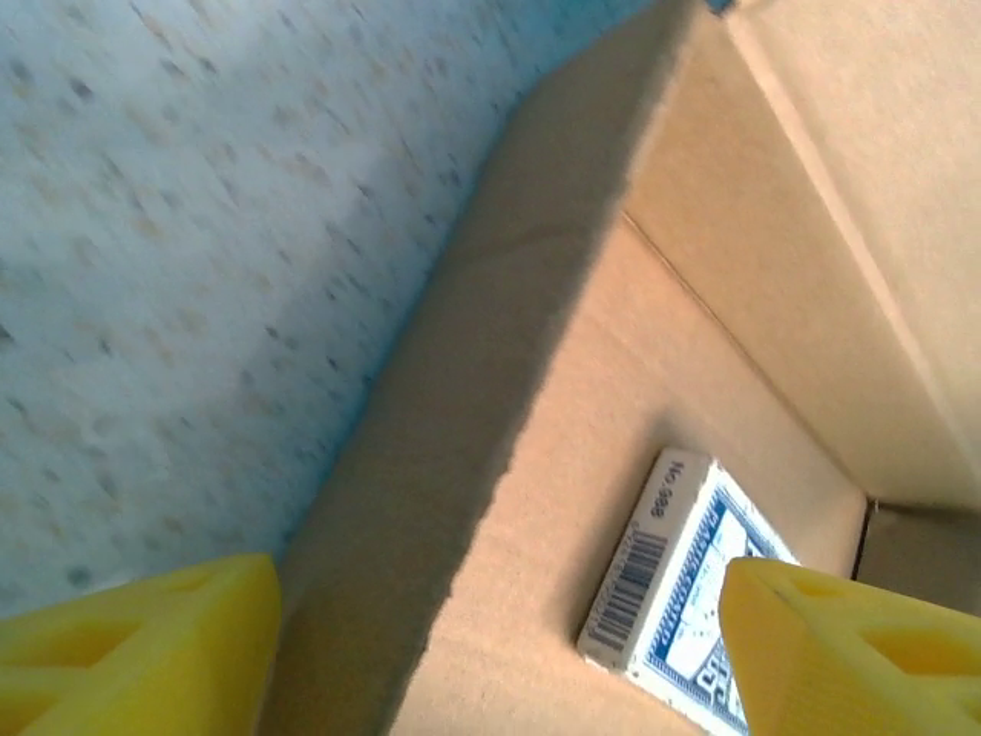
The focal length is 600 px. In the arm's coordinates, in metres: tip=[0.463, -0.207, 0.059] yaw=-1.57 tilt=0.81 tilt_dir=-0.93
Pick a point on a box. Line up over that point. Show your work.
Box: pixel (652, 632)
Where the gripper would land: (369, 524)
Offset right in the picture ≈ 0.070 m
Offset up in the picture ≈ -0.036 m
Picture right, in the arm's axes = (cos(yaw), sin(yaw)) = (cos(-1.57), sin(-1.57)) = (0.001, -1.000)
Picture up, in the arm's axes = (-sin(yaw), cos(yaw)) = (1.000, 0.001)
Move = offset right × picture right + offset up × picture up = 0.070 × (0.001, -1.000) + (-0.036) × (1.000, 0.001) = (-0.036, -0.070) m
New position = tip + move = (0.463, -0.207) + (-0.036, -0.070) = (0.427, -0.277) m
Length of the move = √((-0.036)² + (-0.070)²) = 0.079 m
Lined up to begin with (within 0.02 m)? 0.079 ≥ 0.02, so no
